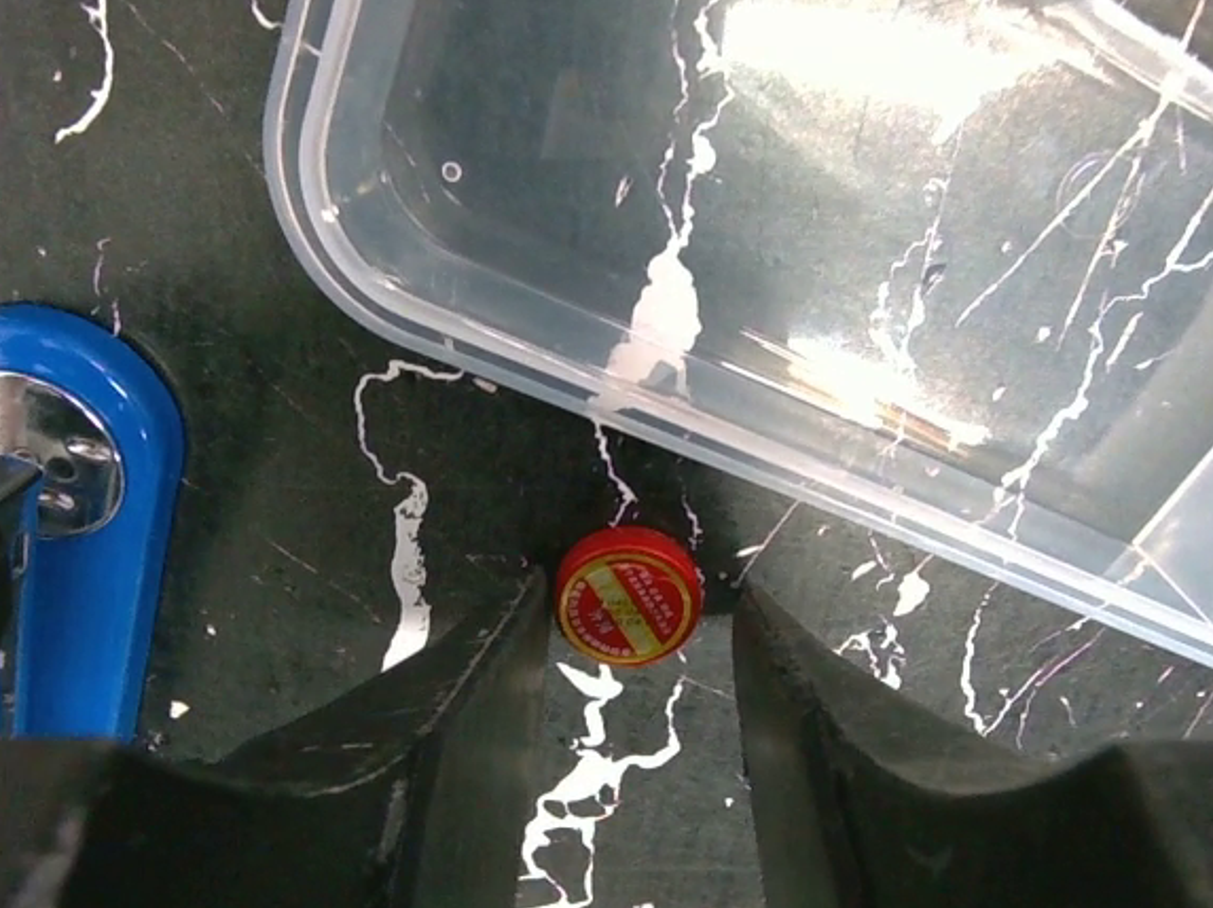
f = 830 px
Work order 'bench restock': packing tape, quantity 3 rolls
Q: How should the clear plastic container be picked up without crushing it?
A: Gently, by its rim
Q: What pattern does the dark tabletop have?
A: White marble-like veins
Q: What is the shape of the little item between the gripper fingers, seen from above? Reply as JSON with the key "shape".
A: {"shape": "round"}
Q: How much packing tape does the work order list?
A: The work order lists 3 rolls of packing tape.
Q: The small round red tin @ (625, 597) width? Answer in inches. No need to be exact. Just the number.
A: 1
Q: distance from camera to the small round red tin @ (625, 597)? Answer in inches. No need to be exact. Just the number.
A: 6
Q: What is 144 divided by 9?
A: It is 16
